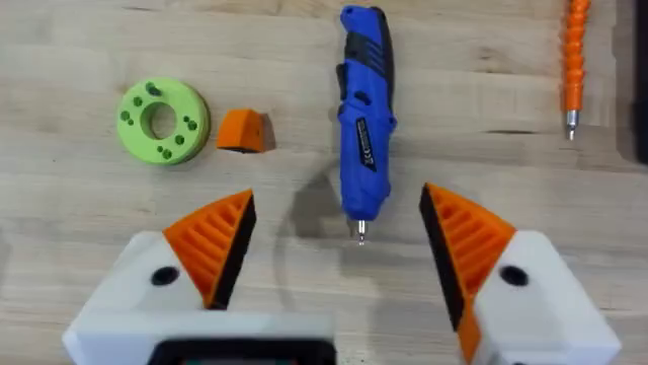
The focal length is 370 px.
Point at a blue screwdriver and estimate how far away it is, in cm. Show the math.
Pixel: (366, 112)
Opposite edges: (339, 123), (396, 121)
Apparent span = √((396 - 339)² + (123 - 121)²) = 57 px
Actual span ≈ 5.6 cm
Distance from the camera = focal length × actual span / apparent span = 370 × 5.6 / 57 = 36.4 cm
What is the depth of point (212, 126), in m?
0.389
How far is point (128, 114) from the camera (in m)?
0.376
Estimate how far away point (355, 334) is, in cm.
38.7
